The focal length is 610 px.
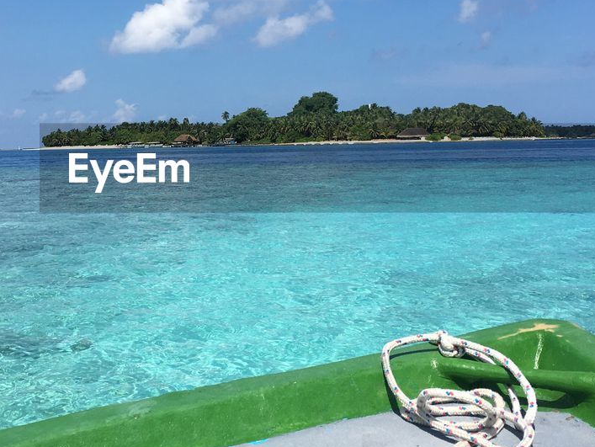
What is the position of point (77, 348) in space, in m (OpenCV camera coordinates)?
(-2.32, 1.31, 6.29)

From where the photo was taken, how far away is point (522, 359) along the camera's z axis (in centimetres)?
375

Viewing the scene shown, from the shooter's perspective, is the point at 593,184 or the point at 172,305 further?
the point at 593,184

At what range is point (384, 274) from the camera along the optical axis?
10.1 metres

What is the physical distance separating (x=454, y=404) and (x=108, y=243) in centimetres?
1018

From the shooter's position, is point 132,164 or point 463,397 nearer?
point 463,397

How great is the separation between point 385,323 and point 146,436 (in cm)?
516

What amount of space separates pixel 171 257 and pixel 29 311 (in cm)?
380

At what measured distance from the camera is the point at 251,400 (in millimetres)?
2945

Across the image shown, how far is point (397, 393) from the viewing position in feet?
10.4

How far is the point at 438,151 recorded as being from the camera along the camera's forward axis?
270ft

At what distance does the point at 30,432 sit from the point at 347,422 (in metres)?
1.50

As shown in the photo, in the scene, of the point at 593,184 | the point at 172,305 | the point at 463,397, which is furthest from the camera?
the point at 593,184

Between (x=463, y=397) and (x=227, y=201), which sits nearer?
(x=463, y=397)

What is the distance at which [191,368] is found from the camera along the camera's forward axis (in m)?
5.97

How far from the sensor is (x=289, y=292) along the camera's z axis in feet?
28.6

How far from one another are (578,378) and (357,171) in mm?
37793

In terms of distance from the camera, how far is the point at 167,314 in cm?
758

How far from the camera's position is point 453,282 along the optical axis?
9.64m

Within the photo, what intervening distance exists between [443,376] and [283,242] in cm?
932

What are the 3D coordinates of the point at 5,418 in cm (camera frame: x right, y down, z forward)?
(-233, 157, 474)

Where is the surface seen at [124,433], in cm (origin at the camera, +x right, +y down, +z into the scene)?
(-75, 90, 265)

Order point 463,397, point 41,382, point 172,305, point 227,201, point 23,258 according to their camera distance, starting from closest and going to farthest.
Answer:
point 463,397 < point 41,382 < point 172,305 < point 23,258 < point 227,201
